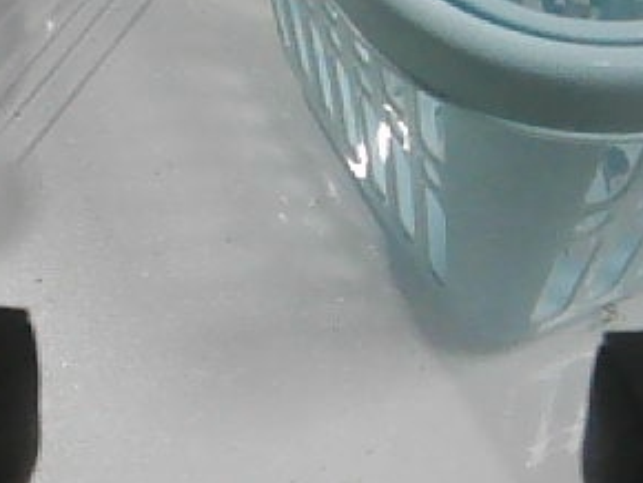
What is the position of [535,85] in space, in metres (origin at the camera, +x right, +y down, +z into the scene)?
(0.040, -0.030, 0.203)

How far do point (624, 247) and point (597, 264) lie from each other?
0.034 feet

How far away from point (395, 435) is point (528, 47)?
188mm

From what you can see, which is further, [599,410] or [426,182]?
[426,182]

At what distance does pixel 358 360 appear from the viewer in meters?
0.374

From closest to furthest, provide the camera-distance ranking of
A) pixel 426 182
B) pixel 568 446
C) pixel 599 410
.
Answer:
1. pixel 599 410
2. pixel 426 182
3. pixel 568 446

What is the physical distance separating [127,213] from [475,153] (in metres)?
0.178

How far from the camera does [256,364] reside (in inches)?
14.75

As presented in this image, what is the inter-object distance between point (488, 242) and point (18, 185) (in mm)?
197

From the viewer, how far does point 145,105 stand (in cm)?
43.4

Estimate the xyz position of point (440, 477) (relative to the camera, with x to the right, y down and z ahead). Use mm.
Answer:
(38, 74, 353)

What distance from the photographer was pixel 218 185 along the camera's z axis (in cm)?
41.3

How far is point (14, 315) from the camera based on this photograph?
4.32 inches

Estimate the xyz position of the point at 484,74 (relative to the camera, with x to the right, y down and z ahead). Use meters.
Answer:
(0.031, -0.032, 0.207)

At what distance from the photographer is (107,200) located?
0.411 m

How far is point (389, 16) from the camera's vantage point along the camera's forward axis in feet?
0.704

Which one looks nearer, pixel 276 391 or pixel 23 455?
pixel 23 455

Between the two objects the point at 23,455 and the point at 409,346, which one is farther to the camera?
the point at 409,346

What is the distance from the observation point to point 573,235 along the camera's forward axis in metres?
0.298

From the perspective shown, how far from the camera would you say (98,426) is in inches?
14.35

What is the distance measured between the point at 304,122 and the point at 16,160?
11.3 cm

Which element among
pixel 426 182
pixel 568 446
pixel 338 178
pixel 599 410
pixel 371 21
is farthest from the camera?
pixel 338 178

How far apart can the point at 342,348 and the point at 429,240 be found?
0.181 ft
